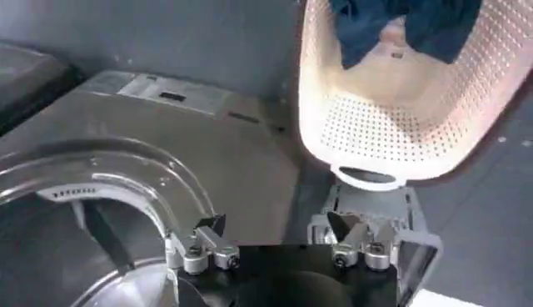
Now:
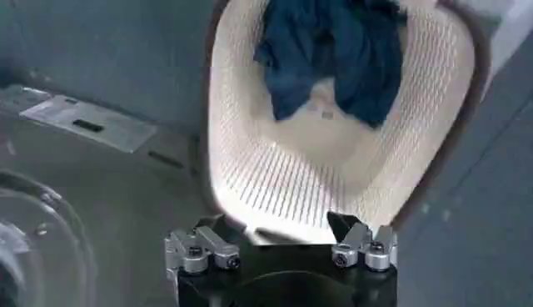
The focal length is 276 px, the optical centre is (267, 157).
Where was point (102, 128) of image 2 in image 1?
[184, 97]
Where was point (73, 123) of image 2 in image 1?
[160, 95]
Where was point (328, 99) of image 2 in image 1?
[398, 40]
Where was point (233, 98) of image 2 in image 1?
[313, 49]
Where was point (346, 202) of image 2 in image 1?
[421, 138]
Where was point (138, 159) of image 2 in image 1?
[220, 119]
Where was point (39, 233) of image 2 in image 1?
[161, 184]
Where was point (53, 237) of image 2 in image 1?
[172, 187]
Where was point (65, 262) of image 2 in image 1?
[187, 205]
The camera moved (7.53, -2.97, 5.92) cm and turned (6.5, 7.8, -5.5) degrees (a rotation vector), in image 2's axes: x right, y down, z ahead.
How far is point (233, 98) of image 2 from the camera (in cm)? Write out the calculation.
In image 1: (313, 49)
Lens distortion: small
With the camera's turn undone = (313, 49) rotated by (-6.5, -7.8, 5.5) degrees = (282, 88)
Shift in x = 282 − 233 = 49 px
Pixels from centre = 282 − 267 = 15 px
Depth = (focal length × move right − pixels from centre × move ahead) / shift = (276 × 7.53 − 15 × 5.92) / 49 = (2078.28 − 88.8) / 49 = 1989.48 / 49 = 40.6 cm
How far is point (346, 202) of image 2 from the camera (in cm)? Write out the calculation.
In image 1: (421, 138)
Lens distortion: small
With the camera's turn undone = (421, 138) rotated by (-6.5, -7.8, 5.5) degrees = (375, 182)
Shift in x = 375 − 346 = 29 px
Pixels from centre = 375 − 267 = 108 px
Depth = (focal length × move right − pixels from centre × move ahead) / shift = (276 × 7.53 − 108 × 5.92) / 29 = (2078.28 − 639.36) / 29 = 1438.92 / 29 = 49.6 cm
